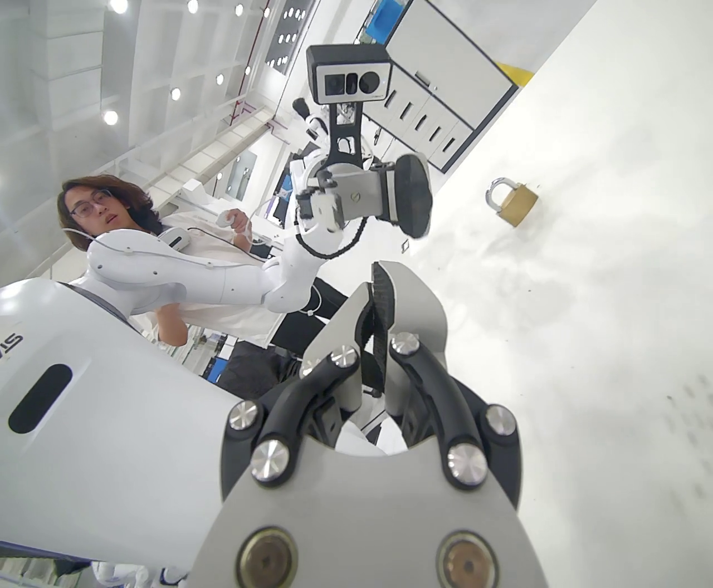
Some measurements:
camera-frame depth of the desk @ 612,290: 20.6 cm
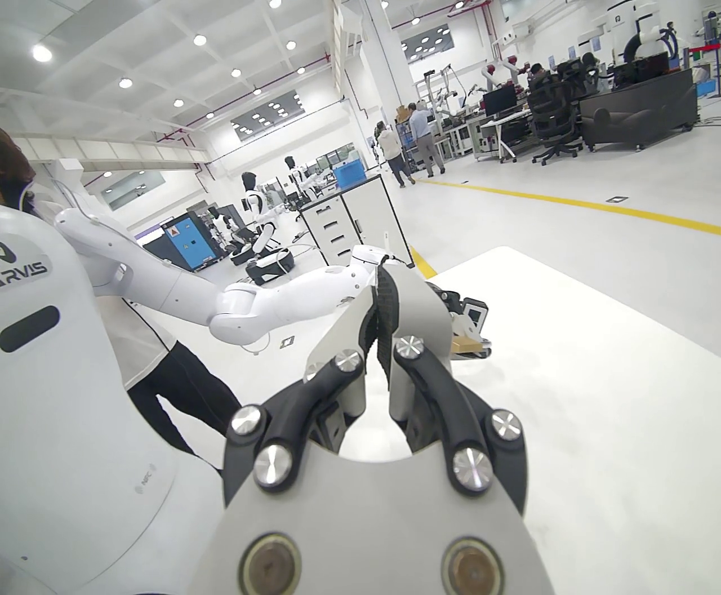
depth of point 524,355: 44.3 cm
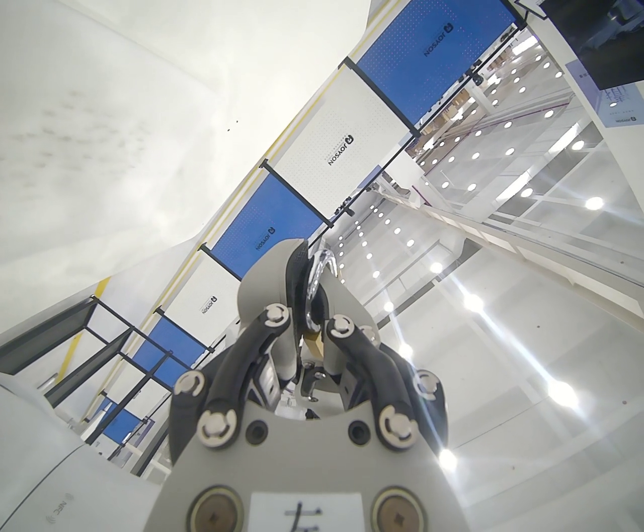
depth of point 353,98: 264.0 cm
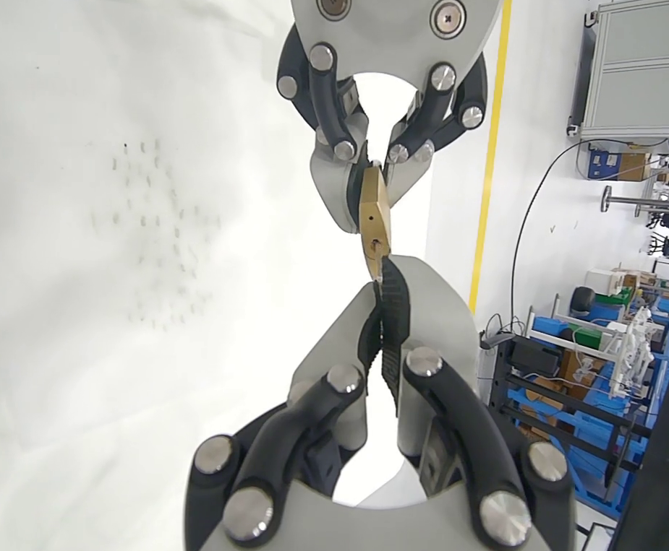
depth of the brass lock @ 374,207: 15.7 cm
